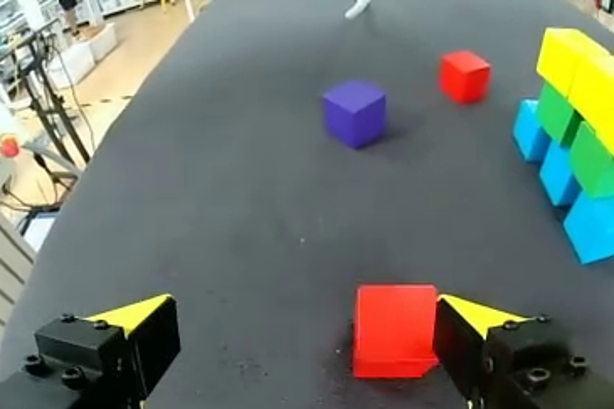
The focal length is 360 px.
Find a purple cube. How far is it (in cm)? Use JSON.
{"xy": [354, 105], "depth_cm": 21.6}
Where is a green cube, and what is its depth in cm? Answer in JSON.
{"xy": [594, 164], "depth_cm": 13.9}
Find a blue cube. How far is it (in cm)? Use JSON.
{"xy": [601, 226], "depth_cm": 13.6}
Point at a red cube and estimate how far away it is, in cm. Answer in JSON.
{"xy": [463, 71], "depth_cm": 24.3}
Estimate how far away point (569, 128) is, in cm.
16.2
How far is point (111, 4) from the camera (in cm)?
351.7
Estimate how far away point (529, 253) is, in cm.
16.0
